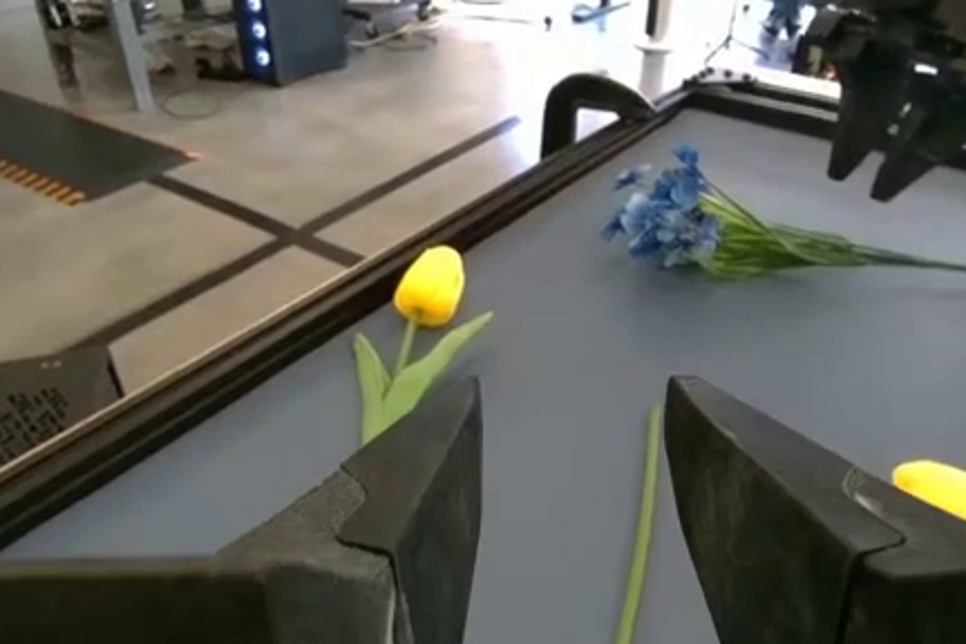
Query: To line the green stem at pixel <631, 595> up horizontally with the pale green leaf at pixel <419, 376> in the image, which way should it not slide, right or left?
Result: right
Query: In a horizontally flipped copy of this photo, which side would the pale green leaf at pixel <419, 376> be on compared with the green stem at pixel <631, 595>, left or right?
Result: right
